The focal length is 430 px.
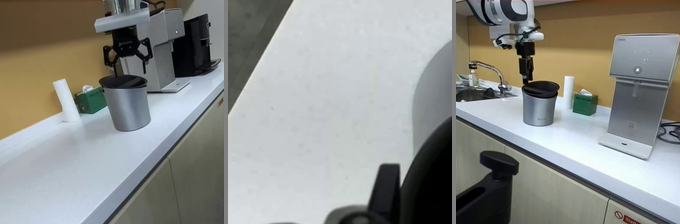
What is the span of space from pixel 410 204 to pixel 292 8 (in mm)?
184

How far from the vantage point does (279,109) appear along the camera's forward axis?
1.193ft

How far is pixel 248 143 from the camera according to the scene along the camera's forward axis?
378 millimetres

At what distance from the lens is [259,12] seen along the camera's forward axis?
1.270 metres

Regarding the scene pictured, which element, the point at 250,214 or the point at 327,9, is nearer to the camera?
the point at 327,9

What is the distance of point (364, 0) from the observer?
32.2cm

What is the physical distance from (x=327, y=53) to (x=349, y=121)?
0.190ft

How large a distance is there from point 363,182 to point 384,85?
9.1 centimetres

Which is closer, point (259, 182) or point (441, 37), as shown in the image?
point (441, 37)

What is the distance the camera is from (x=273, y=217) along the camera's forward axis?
0.403m

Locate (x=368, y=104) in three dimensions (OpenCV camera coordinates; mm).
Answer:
(23, -6, 352)

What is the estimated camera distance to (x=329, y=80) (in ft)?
1.144

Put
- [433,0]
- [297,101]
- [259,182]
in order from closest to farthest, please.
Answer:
[433,0] < [297,101] < [259,182]

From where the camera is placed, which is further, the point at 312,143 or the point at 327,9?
the point at 312,143

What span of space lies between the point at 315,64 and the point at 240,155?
0.337 feet

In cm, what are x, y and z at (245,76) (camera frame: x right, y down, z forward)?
(-26.0, -9.9, 134.4)

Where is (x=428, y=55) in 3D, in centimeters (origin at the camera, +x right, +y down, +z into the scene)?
(6.7, -4.4, 33.1)

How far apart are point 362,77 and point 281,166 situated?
104 millimetres

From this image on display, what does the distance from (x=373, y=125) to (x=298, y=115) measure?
0.195 feet

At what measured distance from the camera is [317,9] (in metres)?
0.329

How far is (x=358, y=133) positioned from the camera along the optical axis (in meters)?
0.363

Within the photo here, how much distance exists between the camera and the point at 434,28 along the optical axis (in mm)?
323

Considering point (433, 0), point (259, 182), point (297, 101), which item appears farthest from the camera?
point (259, 182)
